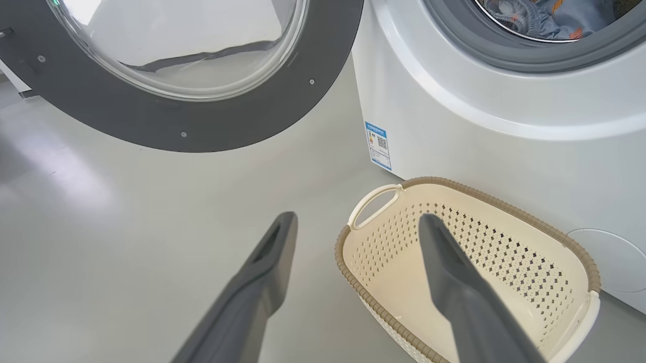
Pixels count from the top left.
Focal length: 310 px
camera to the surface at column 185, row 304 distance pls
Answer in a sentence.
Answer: In camera coordinates, the surface at column 185, row 304 has a depth of 549 mm.
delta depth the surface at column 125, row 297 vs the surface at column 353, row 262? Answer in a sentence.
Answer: From the viewpoint, the surface at column 125, row 297 is farther than the surface at column 353, row 262 by approximately 164 mm.
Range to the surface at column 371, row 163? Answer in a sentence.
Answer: The camera sees the surface at column 371, row 163 at a depth of 729 mm.
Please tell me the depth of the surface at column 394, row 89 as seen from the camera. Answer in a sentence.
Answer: Seen from the camera, the surface at column 394, row 89 lies at a depth of 502 mm.
